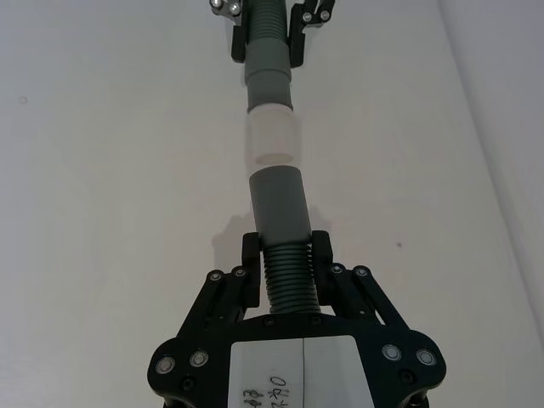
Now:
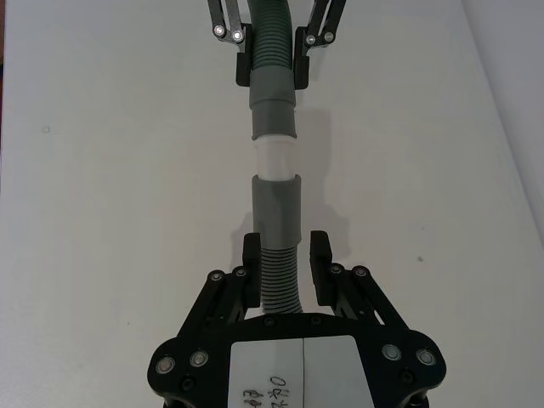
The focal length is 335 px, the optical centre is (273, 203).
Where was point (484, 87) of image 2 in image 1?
[461, 82]
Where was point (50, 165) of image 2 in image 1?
[28, 137]
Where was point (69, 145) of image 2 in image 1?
[49, 117]
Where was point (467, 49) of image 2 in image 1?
[446, 46]
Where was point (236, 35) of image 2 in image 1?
[233, 7]
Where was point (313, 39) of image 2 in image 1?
[309, 16]
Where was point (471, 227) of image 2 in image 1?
[448, 214]
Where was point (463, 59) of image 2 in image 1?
[443, 55]
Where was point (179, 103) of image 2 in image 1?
[167, 80]
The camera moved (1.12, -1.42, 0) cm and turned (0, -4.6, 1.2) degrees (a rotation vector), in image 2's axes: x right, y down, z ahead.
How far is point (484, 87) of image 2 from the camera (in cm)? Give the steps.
Same point in image 1: (461, 82)
Lens distortion: small
Without the rotation = (461, 82) rotated by (0, 4.6, -1.2) degrees = (495, 72)
Parallax in y = 72 − 87 = -15 px
Pixels from centre = 72 − 203 = -131 px
Depth = (focal length × move down − pixels from centre × move ahead) ÷ parallax = (335 × (-1.42) − (-131) × 0) ÷ (-15) = (-475.7 − 0) ÷ (-15) = -475.7 ÷ (-15) = 31.7 cm
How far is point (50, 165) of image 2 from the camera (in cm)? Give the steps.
Same point in image 1: (28, 137)
Lens distortion: small
Without the rotation = (28, 137) rotated by (0, 4.6, -1.2) degrees = (66, 145)
Parallax in y = 145 − 165 = -20 px
Pixels from centre = 145 − 203 = -58 px
Depth = (focal length × move down − pixels from centre × move ahead) ÷ parallax = (335 × (-1.42) − (-58) × 0) ÷ (-20) = (-475.7 − 0) ÷ (-20) = -475.7 ÷ (-20) = 23.8 cm
